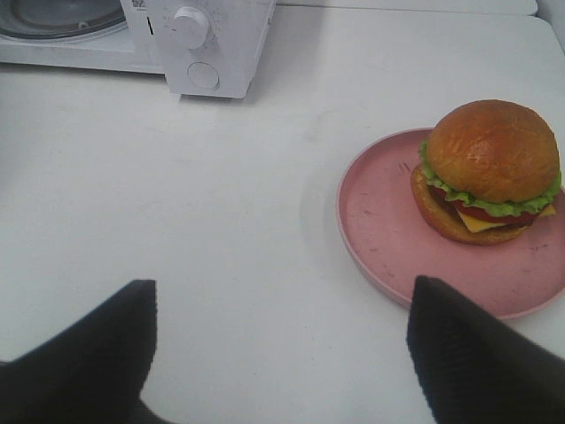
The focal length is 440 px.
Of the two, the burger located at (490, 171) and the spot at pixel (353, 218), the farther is the spot at pixel (353, 218).
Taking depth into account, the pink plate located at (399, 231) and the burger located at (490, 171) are 104 mm apart.
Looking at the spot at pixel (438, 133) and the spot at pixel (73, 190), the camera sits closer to the spot at pixel (438, 133).
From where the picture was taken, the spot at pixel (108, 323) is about 92 mm away.
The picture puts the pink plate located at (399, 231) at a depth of 417 mm.
